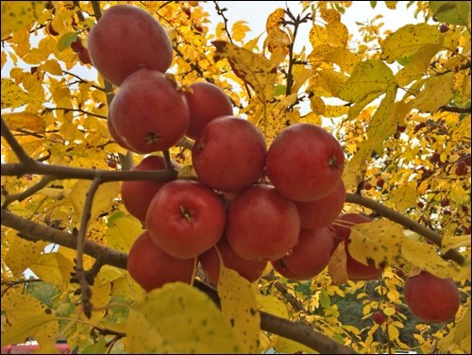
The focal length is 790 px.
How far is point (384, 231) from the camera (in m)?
0.471
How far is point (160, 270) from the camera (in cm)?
44.8
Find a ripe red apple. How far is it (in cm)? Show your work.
Pixel: (149, 111)
Endpoints: (138, 70), (159, 150)
Size in the image = √((159 - 138)² + (150 - 70)²) = 83 px
Physical size ≈ 4.5 cm
Distance from the camera = focal length · physical size / size in the image = 790 · 4.5 / 83 = 42.8 cm
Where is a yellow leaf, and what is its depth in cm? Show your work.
Pixel: (409, 41)
Endpoints: (381, 54), (437, 29)
Size in the image = √((437 - 381)² + (54 - 29)²) = 61 px
Physical size ≈ 4.5 cm
Distance from the camera = focal length · physical size / size in the image = 790 · 4.5 / 61 = 58.3 cm
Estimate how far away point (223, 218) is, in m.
0.441
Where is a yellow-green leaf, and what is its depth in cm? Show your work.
Pixel: (248, 68)
Endpoints: (214, 41), (273, 88)
Size in the image = √((273 - 214)² + (88 - 41)²) = 75 px
Physical size ≈ 4.5 cm
Distance from the camera = focal length · physical size / size in the image = 790 · 4.5 / 75 = 47.4 cm
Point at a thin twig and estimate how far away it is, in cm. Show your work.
Pixel: (81, 246)
Endpoints: (85, 314), (96, 177)
Size in the image = √((96 - 85)² + (314 - 177)²) = 137 px
Physical size ≈ 7.1 cm
Distance from the camera = focal length · physical size / size in the image = 790 · 7.1 / 137 = 40.9 cm
